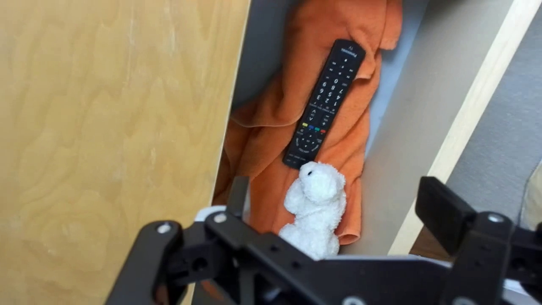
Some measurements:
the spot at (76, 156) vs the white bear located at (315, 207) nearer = The spot at (76, 156)
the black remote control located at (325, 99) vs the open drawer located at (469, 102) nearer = The open drawer
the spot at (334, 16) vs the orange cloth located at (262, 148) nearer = The spot at (334, 16)
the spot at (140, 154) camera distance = 30.2 centimeters
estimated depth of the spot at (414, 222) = 40.4 centimeters
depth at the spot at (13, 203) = 32.0 centimeters
